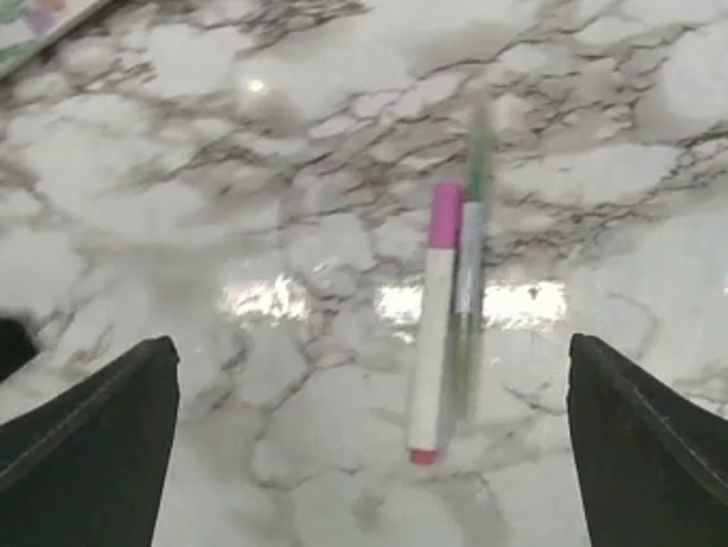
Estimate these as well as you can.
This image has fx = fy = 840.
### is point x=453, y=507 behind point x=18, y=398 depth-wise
No

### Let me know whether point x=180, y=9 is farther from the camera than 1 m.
No

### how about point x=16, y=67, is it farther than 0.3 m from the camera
Yes

